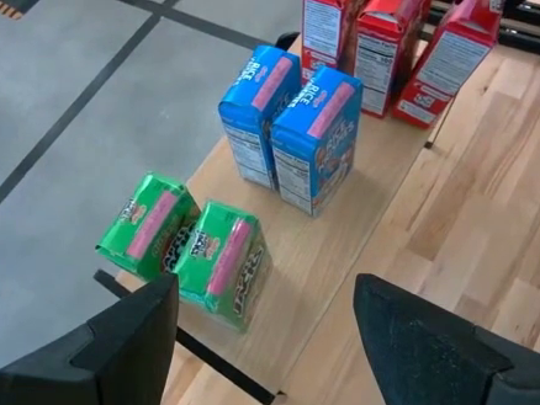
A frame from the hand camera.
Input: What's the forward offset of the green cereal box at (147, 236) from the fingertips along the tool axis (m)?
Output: 0.171 meters forward.
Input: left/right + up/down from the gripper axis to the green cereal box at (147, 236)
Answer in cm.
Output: It's 7.4 centimeters to the left and 5.2 centimeters down in the gripper's frame.
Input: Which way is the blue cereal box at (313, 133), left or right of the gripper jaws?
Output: The answer is right.
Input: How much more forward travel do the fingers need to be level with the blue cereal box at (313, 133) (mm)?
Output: Approx. 205 millimeters.
